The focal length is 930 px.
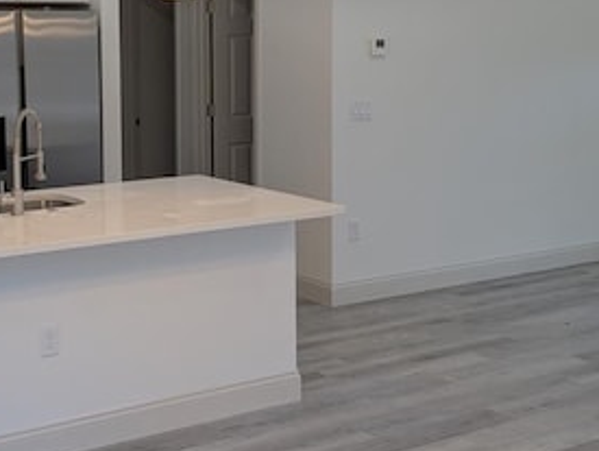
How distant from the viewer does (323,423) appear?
3.95 meters

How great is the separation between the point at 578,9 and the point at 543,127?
85 centimetres

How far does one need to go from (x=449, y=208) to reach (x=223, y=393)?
8.48 ft

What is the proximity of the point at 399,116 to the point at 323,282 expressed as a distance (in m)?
1.09

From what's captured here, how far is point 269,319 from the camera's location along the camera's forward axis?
4075mm

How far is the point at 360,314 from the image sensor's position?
5.47 metres

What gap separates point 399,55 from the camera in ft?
18.4

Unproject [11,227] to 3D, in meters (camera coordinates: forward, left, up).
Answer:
(3.28, 1.05, -0.01)

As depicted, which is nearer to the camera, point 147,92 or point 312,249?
point 312,249

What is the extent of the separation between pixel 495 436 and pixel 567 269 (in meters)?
3.01

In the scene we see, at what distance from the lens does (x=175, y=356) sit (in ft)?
12.5

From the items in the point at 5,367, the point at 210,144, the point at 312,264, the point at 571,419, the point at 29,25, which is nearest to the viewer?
the point at 5,367

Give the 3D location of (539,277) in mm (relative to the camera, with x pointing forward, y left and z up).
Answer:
(6434, -1526, -321)

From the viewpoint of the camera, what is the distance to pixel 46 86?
4.97 m

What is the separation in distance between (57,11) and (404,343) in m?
2.58

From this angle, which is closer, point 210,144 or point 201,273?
point 201,273

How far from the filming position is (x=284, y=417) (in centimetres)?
400

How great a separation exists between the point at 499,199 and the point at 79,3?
299 cm

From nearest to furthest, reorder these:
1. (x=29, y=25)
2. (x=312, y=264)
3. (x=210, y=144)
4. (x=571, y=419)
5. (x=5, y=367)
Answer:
(x=5, y=367) → (x=571, y=419) → (x=29, y=25) → (x=312, y=264) → (x=210, y=144)

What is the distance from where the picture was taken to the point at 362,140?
5.53 meters

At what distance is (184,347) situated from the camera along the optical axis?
382 cm

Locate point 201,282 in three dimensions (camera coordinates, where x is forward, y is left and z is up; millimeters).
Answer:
(3822, 405, -231)
